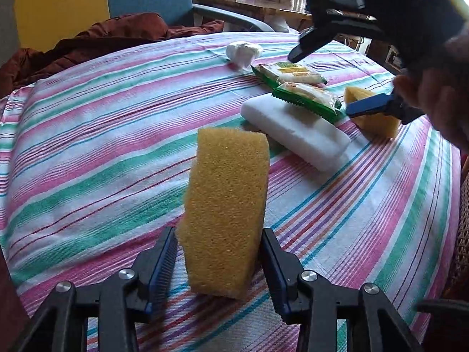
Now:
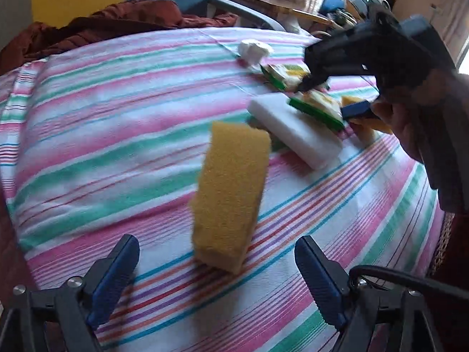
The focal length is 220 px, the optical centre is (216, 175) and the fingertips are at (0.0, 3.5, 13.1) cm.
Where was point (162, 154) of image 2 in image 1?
[152, 172]
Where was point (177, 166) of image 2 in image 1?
[168, 183]
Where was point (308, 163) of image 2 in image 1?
[313, 164]
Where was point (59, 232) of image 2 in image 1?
[48, 264]
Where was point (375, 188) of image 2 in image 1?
[389, 182]
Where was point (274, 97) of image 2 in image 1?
[268, 97]
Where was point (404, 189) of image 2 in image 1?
[417, 179]
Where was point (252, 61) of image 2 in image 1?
[242, 63]
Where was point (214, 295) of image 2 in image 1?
[220, 326]
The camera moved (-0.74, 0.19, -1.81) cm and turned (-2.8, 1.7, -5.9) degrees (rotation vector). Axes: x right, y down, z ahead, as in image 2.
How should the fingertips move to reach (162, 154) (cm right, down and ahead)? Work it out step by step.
Same point in image 1: (152, 172)
Lens distortion: small
Corrected for the turn = (152, 172) rotated by (2.8, -1.7, 5.9) degrees = (146, 154)
Shift in x = 146 - 162 = -16 px
Pixels from centre = 146 - 216 = -70 px
Depth = (focal length × move right - pixels from centre × move ahead) / shift = (220 × (-0.74) - (-70) × (-1.81)) / (-16) = (-162.8 - 126.7) / (-16) = -289.5 / (-16) = 18.1 cm
Right of the camera = (x - centre x) × depth / focal length = (162 - 216) × 18.1 / 220 = -4.4 cm
Down from the camera = (y - centre y) × depth / focal length = (154 - 175) × 18.1 / 220 = -1.7 cm
From the fingertips = (right, down, depth) - fingertips = (-4.4, -1.7, 18.1) - (0.0, 3.5, 13.1) = (-4.4, -5.2, 5.0) cm
Between the fingers? no
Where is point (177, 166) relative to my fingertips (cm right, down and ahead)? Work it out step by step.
Same point in image 1: (168, 183)
Lens distortion: small
Corrected for the turn = (168, 183) rotated by (2.8, -1.7, 5.9) degrees = (161, 167)
Shift in x = 161 - 177 = -16 px
Pixels from centre = 161 - 216 = -55 px
Depth = (focal length × move right - pixels from centre × move ahead) / shift = (220 × (-0.74) - (-55) × (-1.81)) / (-16) = (-162.8 - 99.55) / (-16) = -262.35 / (-16) = 16.4 cm
Right of the camera = (x - centre x) × depth / focal length = (177 - 216) × 16.4 / 220 = -2.9 cm
Down from the camera = (y - centre y) × depth / focal length = (166 - 175) × 16.4 / 220 = -0.7 cm
From the fingertips = (right, down, depth) - fingertips = (-2.9, -0.7, 16.4) - (0.0, 3.5, 13.1) = (-2.9, -4.2, 3.3) cm
Between the fingers? no
